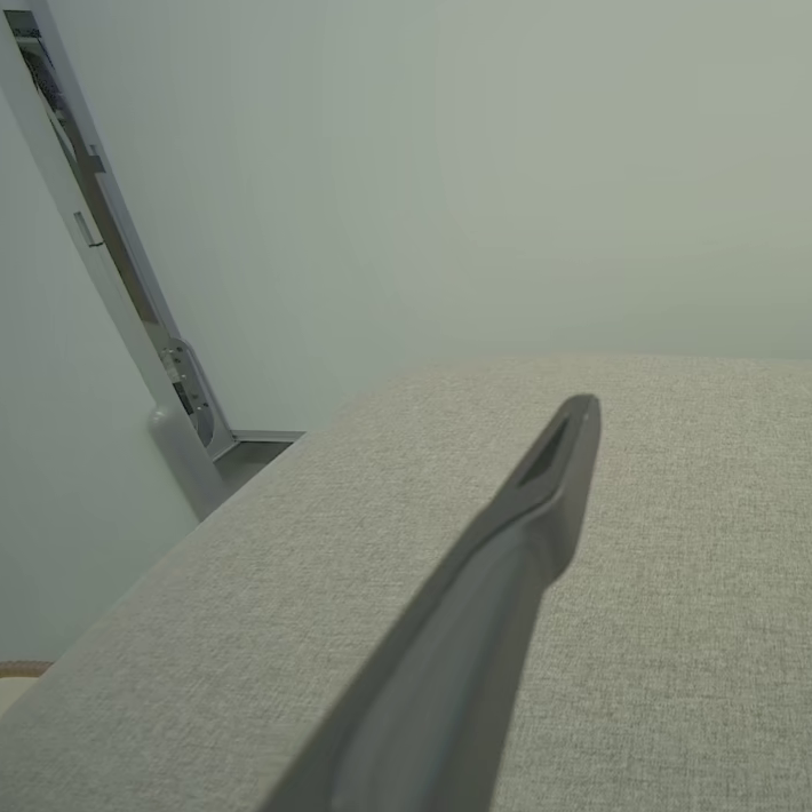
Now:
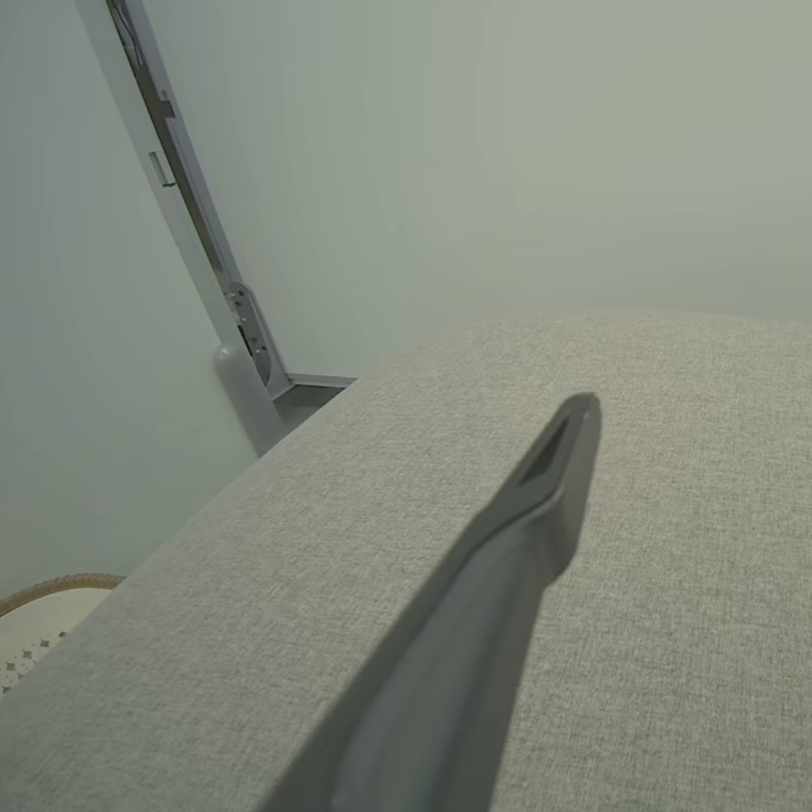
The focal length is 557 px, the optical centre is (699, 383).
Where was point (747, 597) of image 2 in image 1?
[693, 667]
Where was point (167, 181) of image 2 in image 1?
[94, 241]
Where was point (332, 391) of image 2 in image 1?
[280, 446]
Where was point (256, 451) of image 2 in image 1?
[198, 511]
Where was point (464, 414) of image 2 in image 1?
[402, 479]
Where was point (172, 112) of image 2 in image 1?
[101, 167]
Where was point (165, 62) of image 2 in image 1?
[93, 116]
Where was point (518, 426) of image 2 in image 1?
[458, 489]
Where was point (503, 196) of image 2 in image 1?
[451, 240]
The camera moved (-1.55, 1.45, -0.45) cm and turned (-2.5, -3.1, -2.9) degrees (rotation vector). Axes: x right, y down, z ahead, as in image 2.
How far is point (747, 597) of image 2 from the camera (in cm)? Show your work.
Same point in image 1: (693, 667)
Lens distortion: small
With the camera's turn undone = (693, 667) rotated by (2.5, 3.1, 2.9) degrees = (709, 637)
Shift in y = 637 - 597 = 40 px
Pixels from centre = 637 - 383 = 254 px
Depth = (focal length * move down - pixels from centre * move ahead) / shift = (557 * 1.45 - 254 * (-0.45)) / 40 = (807.65 - (-114.3)) / 40 = 921.95 / 40 = 23.0 cm
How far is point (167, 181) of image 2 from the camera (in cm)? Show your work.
Same point in image 1: (94, 241)
Lens distortion: too large to triangulate
Depth: about 55.9 cm
